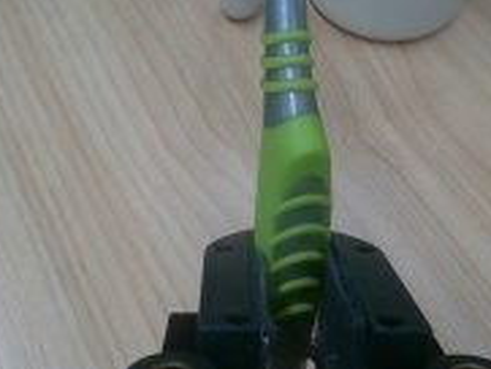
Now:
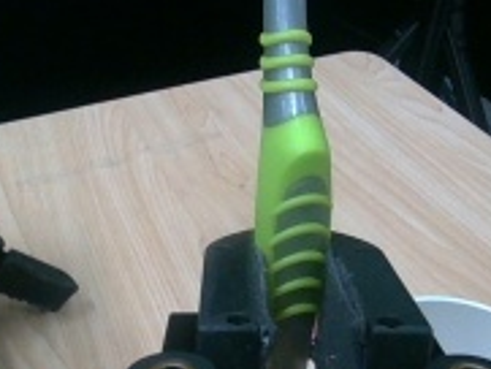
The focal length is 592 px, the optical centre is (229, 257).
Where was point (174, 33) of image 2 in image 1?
out of view
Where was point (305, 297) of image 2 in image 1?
moved
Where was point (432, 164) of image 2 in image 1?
out of view
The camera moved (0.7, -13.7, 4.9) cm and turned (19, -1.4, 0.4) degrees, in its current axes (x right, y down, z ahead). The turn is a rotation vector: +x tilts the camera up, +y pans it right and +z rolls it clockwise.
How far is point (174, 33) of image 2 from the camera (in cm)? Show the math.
Match in image 1: out of view, so can't triangulate
Depth by eye ~ 90.8 cm
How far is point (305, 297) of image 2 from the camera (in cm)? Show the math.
Match in image 1: it moved, so can't triangulate
Depth by eye ~ 9.7 cm
